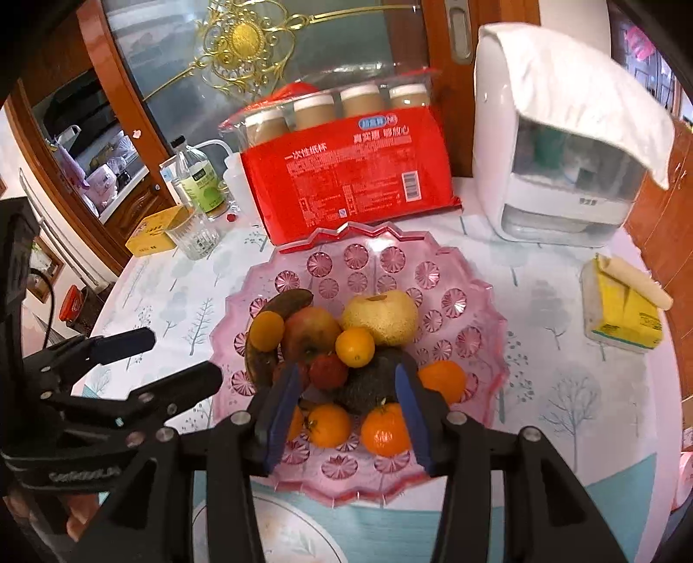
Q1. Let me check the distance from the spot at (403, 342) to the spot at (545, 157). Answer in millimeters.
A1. approximately 262 millimeters

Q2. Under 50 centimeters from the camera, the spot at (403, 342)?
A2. yes

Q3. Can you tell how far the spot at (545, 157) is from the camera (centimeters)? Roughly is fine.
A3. approximately 20 centimeters

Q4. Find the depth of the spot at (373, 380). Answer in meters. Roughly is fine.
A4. approximately 0.21 meters

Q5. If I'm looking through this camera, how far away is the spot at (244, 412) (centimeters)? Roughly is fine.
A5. approximately 8 centimeters

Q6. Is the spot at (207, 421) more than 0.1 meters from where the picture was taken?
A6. yes

